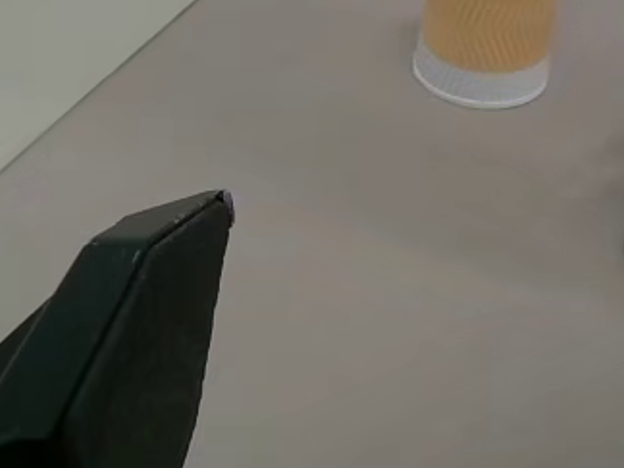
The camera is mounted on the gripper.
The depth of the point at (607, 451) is 9.4 in.
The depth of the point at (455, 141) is 13.8 in.
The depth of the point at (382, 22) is 16.7 in.
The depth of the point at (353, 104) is 14.6 in.
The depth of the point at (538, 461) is 9.3 in.
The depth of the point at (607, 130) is 13.9 in.
